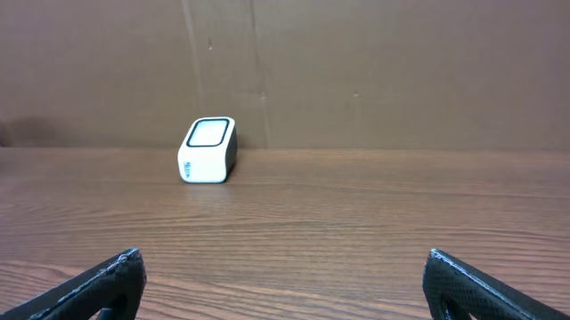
Input: Along the tool's pointing axis, how far past the tip is the white barcode scanner at 208,148 (inches)?
Output: about 16.1 inches
Input: Relative to the hand, does the white barcode scanner at 208,148 fall on the left or right?
Output: left
